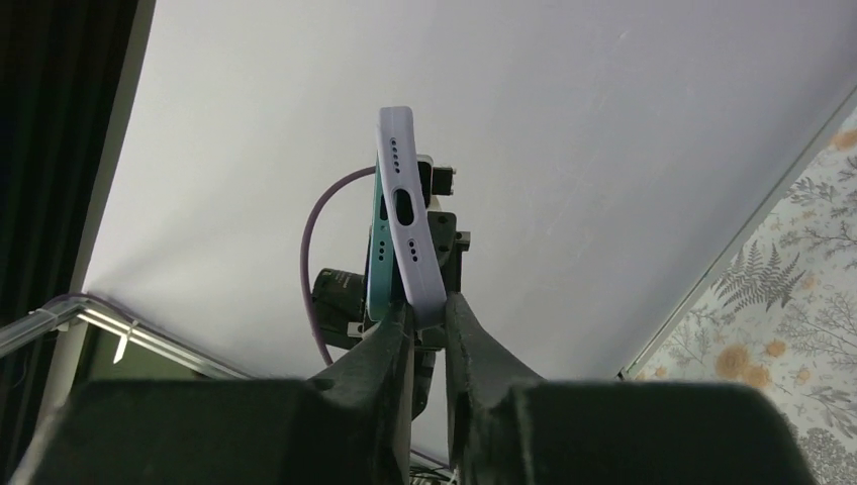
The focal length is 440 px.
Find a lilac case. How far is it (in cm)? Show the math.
Pixel: (397, 147)
Edge pixels: (389, 107), (429, 326)
Span in pixels = sqrt((429 - 389)^2 + (326 - 107)^2) = 223 px
Physical span ≈ 7.4 cm
Distance = focal length * physical span / span in pixels = 440 * 7.4 / 223 = 14.6 cm
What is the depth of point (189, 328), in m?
0.844
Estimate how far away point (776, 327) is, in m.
0.488
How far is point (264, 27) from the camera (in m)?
0.649
